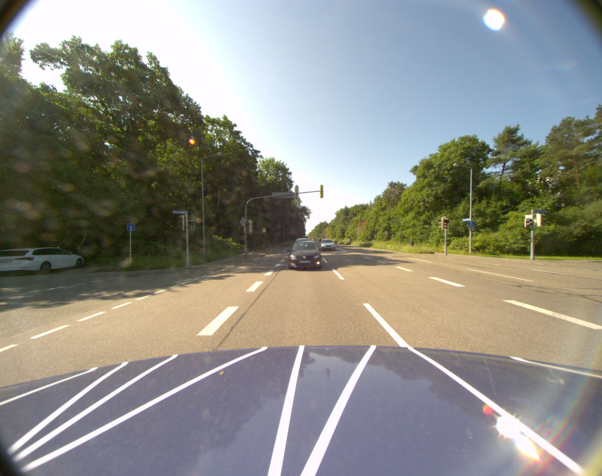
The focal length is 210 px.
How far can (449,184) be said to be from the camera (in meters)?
28.2

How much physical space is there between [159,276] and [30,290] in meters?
4.03

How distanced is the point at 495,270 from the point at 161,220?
1020 inches

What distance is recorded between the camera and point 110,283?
29.4 ft

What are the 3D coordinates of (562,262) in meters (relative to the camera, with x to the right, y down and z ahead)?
(17.32, 1.49, 14.05)

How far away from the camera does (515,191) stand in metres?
24.2

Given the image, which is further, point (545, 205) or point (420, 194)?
point (420, 194)

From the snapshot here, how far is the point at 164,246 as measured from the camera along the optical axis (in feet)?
61.6

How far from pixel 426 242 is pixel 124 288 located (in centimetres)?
3175

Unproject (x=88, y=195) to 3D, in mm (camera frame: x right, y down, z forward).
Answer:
(-14035, -2964, 13867)

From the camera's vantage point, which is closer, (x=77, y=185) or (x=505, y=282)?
(x=505, y=282)

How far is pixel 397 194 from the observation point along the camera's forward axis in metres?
44.8

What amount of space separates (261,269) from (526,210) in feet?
95.7

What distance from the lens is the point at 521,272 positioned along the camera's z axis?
10.0 metres

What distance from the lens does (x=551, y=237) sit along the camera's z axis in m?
18.7

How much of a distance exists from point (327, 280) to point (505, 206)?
2786cm

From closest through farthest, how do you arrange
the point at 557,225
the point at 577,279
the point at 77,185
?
the point at 577,279, the point at 77,185, the point at 557,225

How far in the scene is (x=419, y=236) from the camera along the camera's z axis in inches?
1192

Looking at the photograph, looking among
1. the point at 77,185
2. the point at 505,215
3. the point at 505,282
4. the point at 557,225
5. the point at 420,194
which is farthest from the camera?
the point at 420,194

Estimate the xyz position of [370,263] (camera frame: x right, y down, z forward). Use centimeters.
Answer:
(417, 143, 1293)

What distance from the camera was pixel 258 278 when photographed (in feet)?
29.6

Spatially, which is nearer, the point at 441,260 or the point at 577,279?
the point at 577,279

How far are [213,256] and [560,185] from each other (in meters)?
47.7
